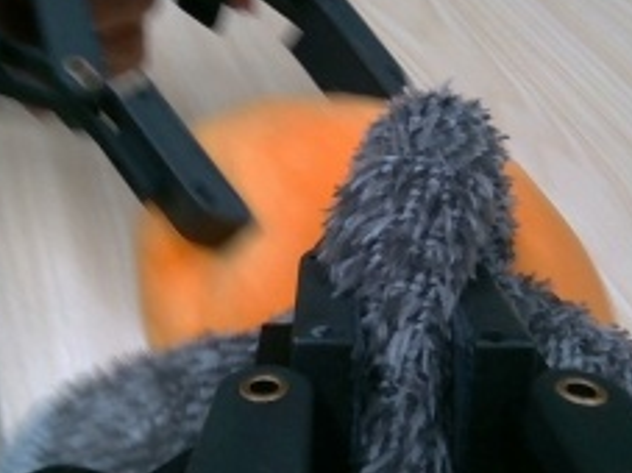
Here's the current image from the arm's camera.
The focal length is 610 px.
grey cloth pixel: (419, 193)
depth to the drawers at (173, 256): not visible
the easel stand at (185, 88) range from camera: no easel stand in this image
